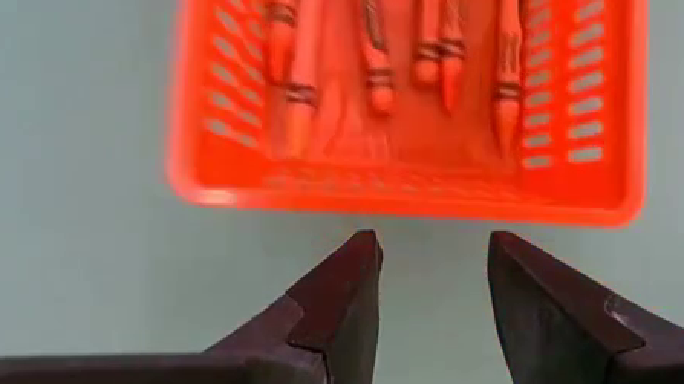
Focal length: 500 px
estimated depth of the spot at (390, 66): 17 centimeters
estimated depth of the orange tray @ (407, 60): 17 centimeters
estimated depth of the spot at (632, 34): 13 centimeters
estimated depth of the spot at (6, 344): 17 centimeters
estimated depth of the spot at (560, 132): 15 centimeters
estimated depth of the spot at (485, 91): 17 centimeters
